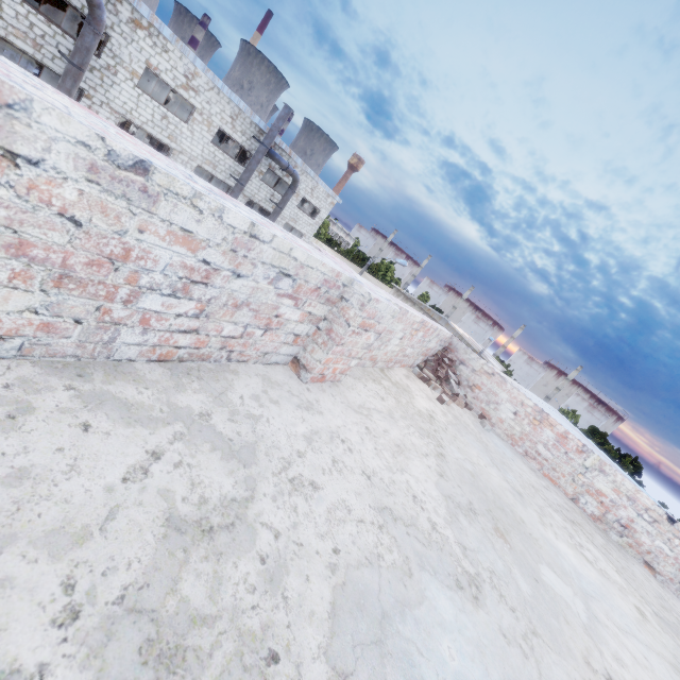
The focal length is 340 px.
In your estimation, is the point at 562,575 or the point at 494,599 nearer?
the point at 494,599

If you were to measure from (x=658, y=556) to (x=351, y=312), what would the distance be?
6053 millimetres

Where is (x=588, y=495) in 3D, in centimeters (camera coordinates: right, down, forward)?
(383, 240, 524)

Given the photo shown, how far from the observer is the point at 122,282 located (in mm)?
1218

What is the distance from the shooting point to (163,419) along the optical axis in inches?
53.3

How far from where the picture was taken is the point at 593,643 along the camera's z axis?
2.16 m

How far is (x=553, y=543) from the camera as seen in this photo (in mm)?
3180

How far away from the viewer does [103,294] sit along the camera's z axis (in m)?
1.20

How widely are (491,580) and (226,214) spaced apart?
2387mm

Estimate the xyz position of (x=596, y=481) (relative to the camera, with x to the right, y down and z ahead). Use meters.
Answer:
(3.93, 2.17, 5.21)

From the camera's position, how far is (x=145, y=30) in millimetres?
15211

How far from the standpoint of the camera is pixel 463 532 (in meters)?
2.22

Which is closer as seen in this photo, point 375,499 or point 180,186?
point 180,186

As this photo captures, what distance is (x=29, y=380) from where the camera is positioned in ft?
3.67

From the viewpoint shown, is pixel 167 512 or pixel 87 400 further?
pixel 87 400

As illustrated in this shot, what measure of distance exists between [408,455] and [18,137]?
264cm

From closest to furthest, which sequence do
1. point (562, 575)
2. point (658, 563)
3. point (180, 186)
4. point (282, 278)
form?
point (180, 186), point (282, 278), point (562, 575), point (658, 563)

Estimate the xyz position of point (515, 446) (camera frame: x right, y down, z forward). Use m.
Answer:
(2.97, 1.80, 5.73)

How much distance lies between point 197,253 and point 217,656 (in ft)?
4.15

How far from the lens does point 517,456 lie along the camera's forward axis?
5.44m

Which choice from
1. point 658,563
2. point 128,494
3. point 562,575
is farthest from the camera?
point 658,563

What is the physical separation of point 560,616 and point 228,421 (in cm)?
242

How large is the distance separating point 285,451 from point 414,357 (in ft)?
12.5
